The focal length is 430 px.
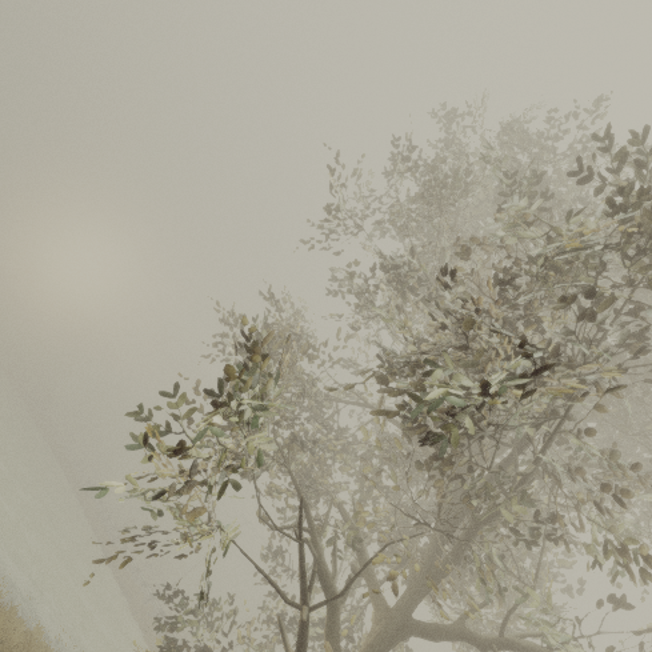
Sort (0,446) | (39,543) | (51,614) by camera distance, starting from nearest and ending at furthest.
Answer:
(51,614) → (39,543) → (0,446)

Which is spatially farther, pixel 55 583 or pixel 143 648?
pixel 143 648

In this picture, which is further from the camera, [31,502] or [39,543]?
[31,502]

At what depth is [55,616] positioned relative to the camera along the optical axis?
50.0ft

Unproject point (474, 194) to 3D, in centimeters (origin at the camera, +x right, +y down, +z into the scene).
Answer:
(268, -238, 741)

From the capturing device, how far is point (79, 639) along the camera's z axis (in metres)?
16.2

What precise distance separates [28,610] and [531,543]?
14.6m

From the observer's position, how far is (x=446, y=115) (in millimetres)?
11221

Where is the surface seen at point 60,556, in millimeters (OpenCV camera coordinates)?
(-13369, 11646, 22969)

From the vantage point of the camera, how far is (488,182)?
24.8 ft

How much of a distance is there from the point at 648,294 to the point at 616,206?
7.57m

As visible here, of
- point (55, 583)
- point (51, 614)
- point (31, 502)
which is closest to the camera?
point (51, 614)

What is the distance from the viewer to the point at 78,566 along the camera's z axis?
2553 centimetres

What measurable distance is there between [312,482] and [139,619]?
84.2ft

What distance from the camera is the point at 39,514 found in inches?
987

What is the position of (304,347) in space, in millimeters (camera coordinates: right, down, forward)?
(-352, 364, 7938)

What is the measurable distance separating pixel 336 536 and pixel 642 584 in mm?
5729

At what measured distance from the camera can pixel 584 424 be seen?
10263 millimetres
